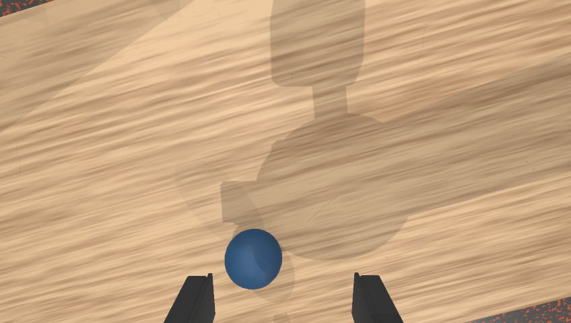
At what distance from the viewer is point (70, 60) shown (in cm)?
13.9

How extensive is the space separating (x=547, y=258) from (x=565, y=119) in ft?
0.293

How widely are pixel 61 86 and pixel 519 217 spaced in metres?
0.270

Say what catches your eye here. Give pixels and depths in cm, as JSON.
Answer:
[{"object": "ball", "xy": [253, 259], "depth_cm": 13.7}]

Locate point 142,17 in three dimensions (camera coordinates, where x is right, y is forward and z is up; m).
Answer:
(-0.070, 0.135, 0.071)

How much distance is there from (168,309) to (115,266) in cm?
4.4

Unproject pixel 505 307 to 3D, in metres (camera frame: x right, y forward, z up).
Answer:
(0.147, 0.184, -0.098)

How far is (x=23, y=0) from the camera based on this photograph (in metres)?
0.133

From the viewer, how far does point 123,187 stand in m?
0.156

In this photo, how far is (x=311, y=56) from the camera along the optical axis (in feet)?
0.464

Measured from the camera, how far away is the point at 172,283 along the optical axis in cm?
17.2

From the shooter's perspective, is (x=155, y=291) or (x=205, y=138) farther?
(x=155, y=291)

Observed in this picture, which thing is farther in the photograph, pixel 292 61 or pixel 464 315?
pixel 464 315

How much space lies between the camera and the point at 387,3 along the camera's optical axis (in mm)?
136

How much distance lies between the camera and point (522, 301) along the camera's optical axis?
183mm

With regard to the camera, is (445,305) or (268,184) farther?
(445,305)

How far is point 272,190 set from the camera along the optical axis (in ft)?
0.522
